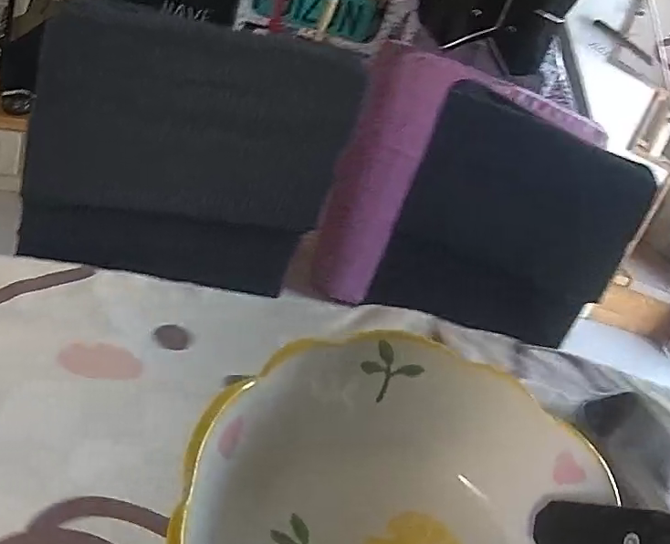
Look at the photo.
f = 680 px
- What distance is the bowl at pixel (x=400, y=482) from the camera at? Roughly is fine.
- 20cm
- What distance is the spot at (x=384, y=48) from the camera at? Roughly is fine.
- 186cm
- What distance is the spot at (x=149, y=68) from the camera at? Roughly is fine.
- 73cm
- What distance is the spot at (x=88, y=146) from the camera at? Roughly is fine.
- 76cm
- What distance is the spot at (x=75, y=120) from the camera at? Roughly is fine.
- 74cm
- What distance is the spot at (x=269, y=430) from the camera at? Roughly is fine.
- 19cm
